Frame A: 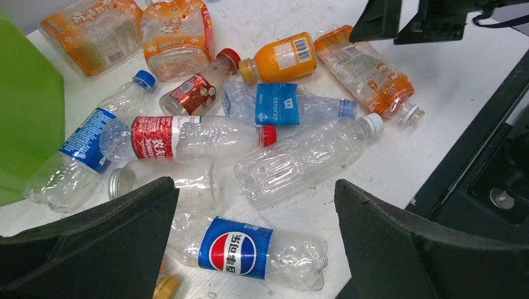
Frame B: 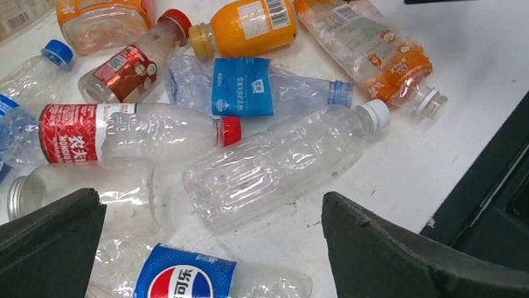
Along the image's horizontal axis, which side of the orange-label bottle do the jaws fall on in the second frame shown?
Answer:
left
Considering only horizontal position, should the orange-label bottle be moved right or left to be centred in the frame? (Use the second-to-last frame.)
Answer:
left
